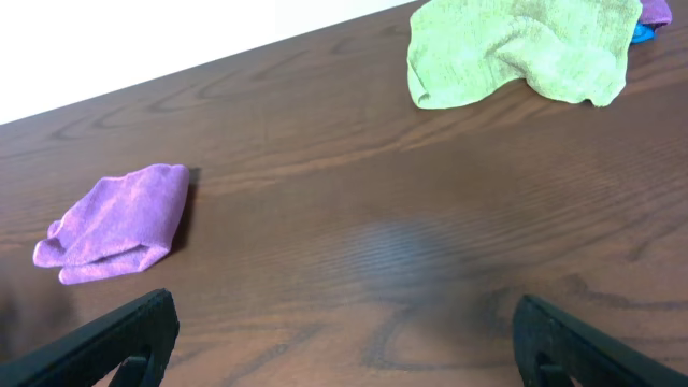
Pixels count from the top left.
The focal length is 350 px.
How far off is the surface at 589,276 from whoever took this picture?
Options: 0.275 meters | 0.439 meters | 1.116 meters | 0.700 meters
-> 0.275 meters
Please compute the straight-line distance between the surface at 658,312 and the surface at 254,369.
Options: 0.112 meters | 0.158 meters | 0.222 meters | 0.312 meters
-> 0.312 meters
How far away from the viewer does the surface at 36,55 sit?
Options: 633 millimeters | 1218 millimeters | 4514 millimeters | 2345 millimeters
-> 633 millimeters
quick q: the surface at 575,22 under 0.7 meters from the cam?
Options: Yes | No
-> Yes
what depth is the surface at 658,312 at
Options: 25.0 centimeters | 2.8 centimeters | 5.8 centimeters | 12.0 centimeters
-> 25.0 centimeters
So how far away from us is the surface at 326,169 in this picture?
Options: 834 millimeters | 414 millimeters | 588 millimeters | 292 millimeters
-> 414 millimeters
